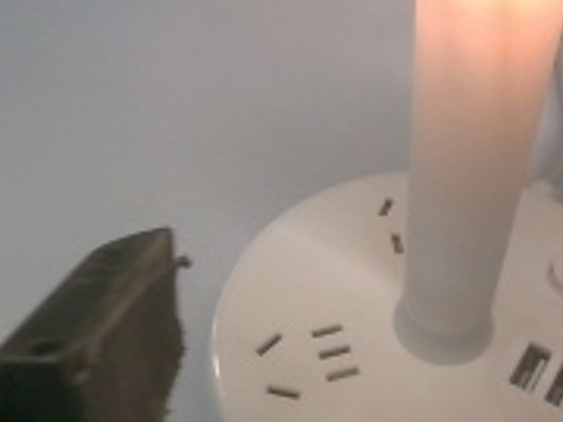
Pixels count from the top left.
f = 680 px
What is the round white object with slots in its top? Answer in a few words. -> A lamp base with power sockets
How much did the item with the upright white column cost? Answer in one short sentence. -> The photo can't tell me its price.
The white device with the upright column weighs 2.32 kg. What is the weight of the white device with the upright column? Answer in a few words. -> 2.32 kg
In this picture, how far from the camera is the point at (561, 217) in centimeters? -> ~18.7 centimetres
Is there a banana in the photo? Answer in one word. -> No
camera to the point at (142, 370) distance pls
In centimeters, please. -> ~8.3 centimetres
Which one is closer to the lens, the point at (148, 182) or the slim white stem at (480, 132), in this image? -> the slim white stem at (480, 132)
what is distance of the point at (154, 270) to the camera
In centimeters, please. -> ~9.0 centimetres
